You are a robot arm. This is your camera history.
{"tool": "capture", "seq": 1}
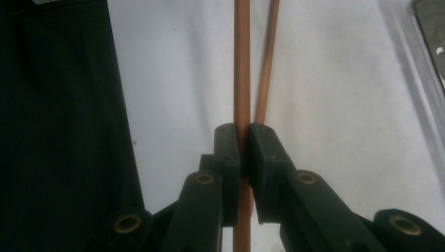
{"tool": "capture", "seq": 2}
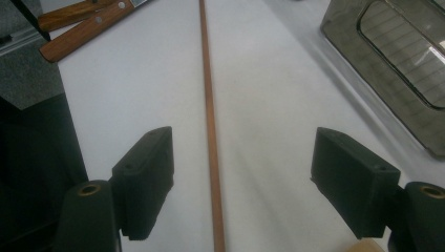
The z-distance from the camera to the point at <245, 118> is 190 mm.
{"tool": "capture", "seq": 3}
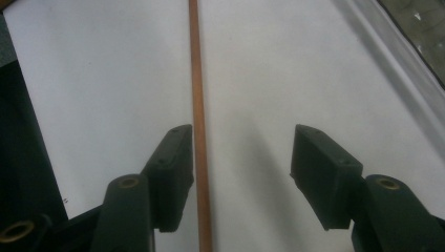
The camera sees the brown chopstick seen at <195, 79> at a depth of 150 mm.
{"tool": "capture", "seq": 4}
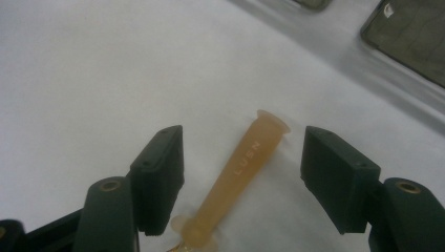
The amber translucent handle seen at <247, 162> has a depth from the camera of 128 mm.
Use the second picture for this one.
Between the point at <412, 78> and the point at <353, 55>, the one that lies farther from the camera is the point at <353, 55>.
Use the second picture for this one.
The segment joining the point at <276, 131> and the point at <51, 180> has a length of 218 mm.
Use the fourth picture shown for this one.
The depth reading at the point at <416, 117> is 129 mm.
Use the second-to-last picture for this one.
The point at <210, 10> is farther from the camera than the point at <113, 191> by 95 mm.
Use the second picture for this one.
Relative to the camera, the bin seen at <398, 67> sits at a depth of 158 mm.
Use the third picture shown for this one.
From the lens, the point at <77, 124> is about 152 mm away.
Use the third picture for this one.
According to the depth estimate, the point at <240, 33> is 153 mm from the camera.
